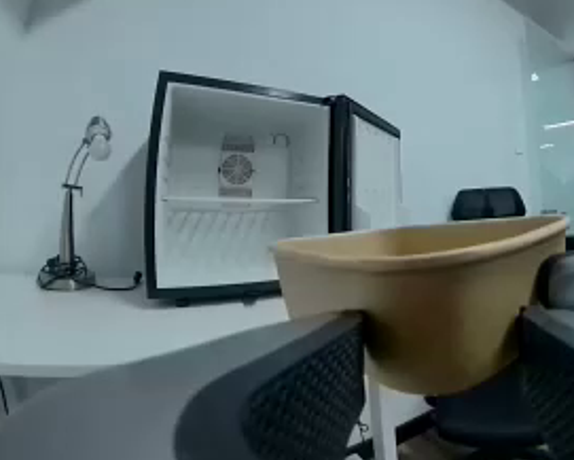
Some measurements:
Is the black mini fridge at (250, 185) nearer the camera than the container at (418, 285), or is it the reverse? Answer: The container is closer to the camera.
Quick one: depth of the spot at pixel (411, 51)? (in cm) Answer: Roughly 125.7 centimetres from the viewpoint.
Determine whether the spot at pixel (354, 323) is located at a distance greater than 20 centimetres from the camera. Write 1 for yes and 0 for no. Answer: 0
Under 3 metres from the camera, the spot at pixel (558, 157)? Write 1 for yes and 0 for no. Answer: 1
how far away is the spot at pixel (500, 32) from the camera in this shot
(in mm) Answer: 1447 millimetres.
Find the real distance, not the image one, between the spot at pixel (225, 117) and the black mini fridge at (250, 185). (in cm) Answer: The distance is about 19.9 centimetres.
